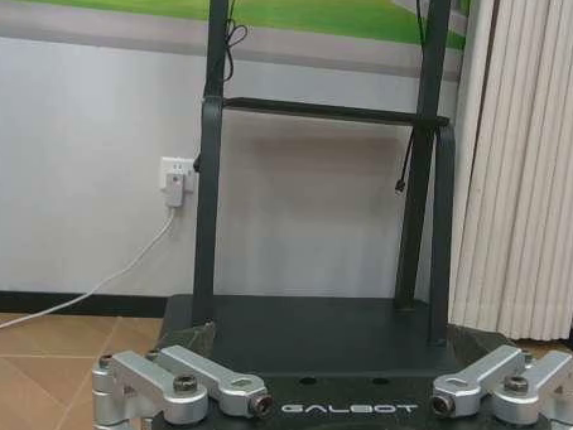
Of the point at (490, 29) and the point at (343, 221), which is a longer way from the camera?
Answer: Between the point at (490, 29) and the point at (343, 221), the one lying at greater depth is the point at (343, 221).
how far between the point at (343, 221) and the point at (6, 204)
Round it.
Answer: A string stretched from the point at (343, 221) to the point at (6, 204) would measure 0.9 m.
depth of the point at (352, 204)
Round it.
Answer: The camera sees the point at (352, 204) at a depth of 1.4 m.
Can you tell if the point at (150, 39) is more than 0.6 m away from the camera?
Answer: Yes.
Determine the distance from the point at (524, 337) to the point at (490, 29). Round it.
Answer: The real-world distance between the point at (524, 337) and the point at (490, 29) is approximately 0.8 m.
